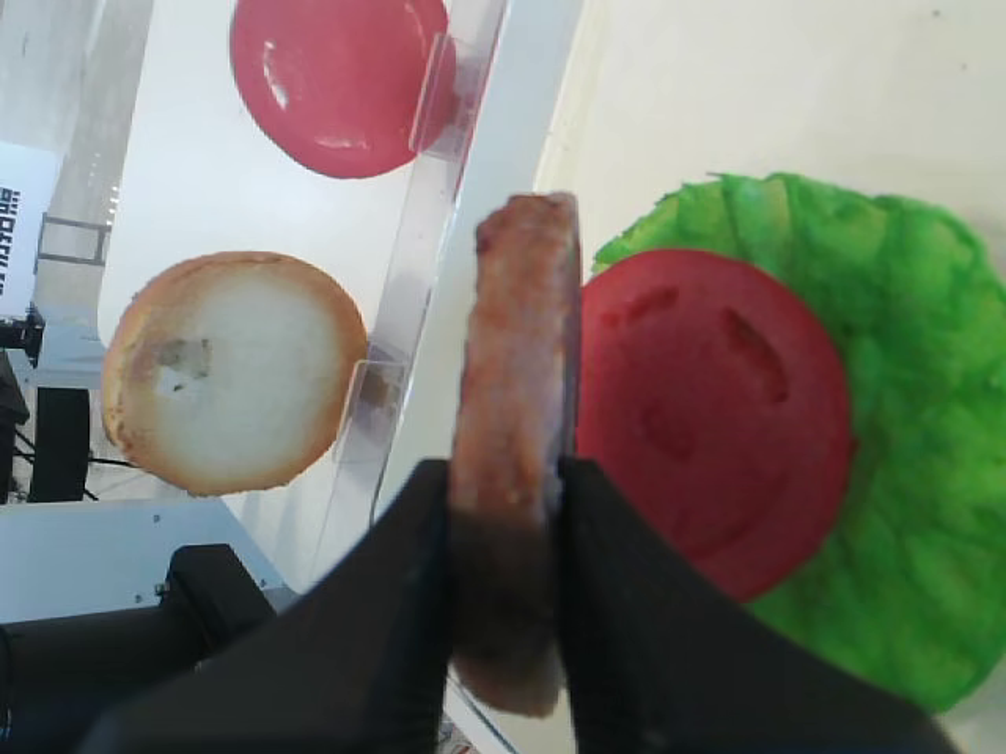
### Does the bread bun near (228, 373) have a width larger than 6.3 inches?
No.

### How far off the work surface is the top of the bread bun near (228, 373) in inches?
3.9 inches.

